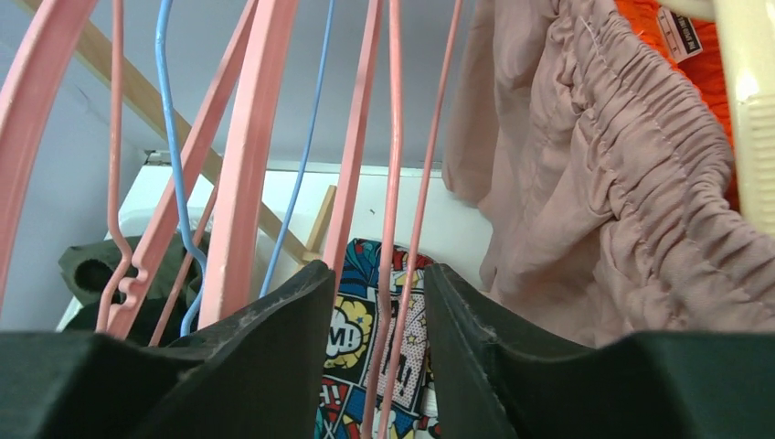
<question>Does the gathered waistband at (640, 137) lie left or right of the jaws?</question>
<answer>Right.</answer>
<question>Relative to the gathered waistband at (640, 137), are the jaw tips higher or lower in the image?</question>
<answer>Lower.</answer>
